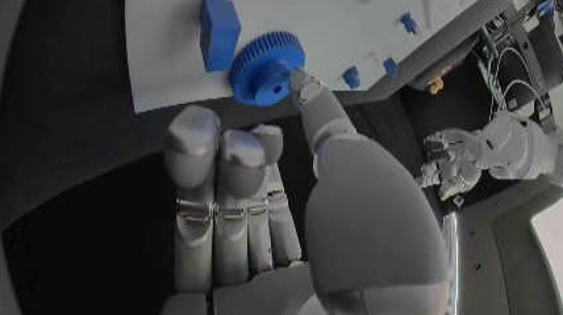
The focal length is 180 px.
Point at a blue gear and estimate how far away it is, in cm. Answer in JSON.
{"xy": [261, 71], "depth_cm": 11.1}
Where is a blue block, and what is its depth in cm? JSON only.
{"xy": [221, 28], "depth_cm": 5.4}
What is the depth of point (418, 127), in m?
2.41
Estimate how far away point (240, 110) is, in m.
0.19
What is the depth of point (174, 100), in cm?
10.3
